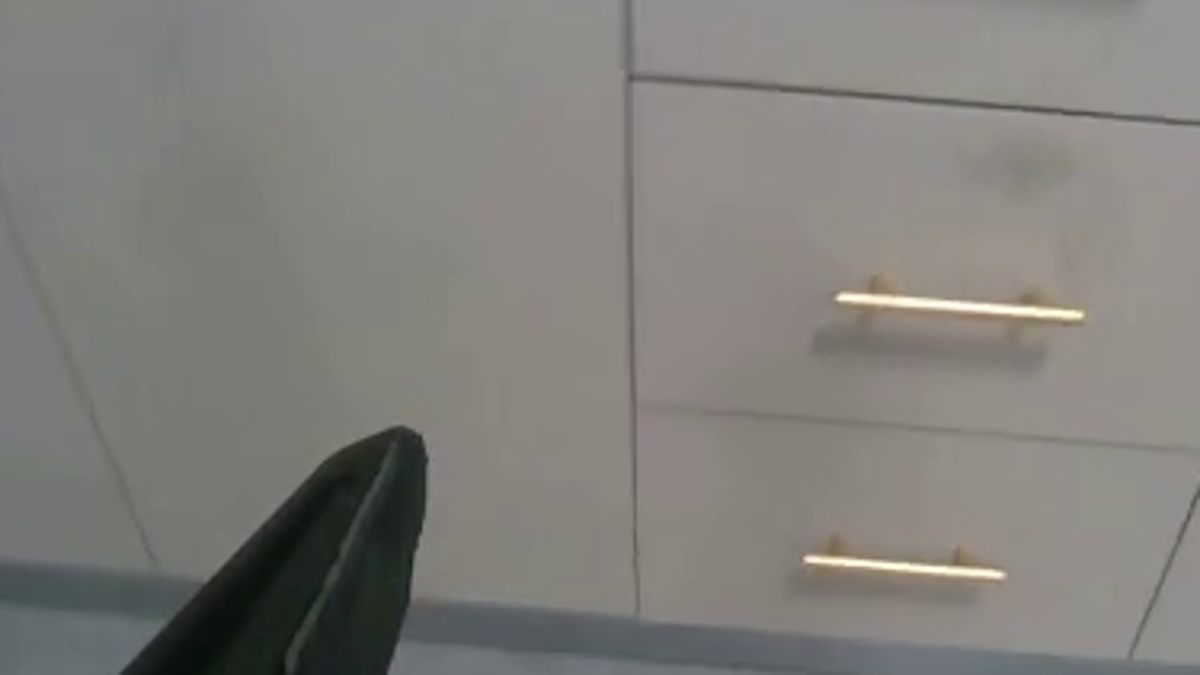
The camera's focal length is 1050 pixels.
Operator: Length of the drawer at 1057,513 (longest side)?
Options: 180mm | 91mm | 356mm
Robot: 356mm
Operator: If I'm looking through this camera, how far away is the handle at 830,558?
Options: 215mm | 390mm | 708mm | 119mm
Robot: 708mm
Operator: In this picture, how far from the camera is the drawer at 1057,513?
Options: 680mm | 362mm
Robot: 680mm
